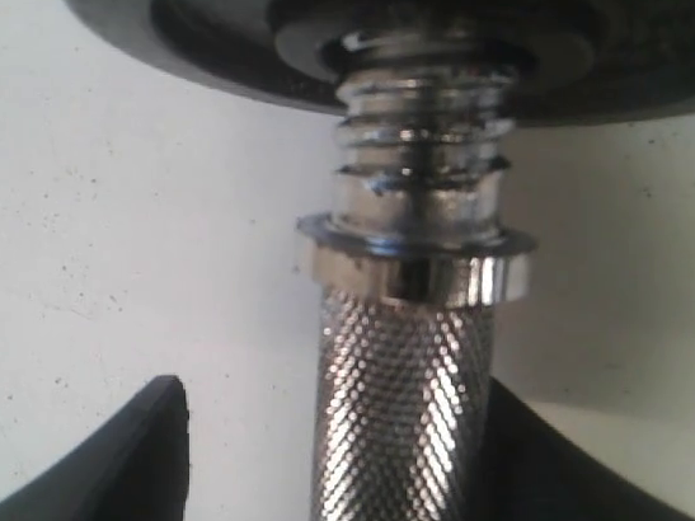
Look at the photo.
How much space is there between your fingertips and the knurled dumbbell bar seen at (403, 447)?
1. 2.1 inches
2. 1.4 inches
2.

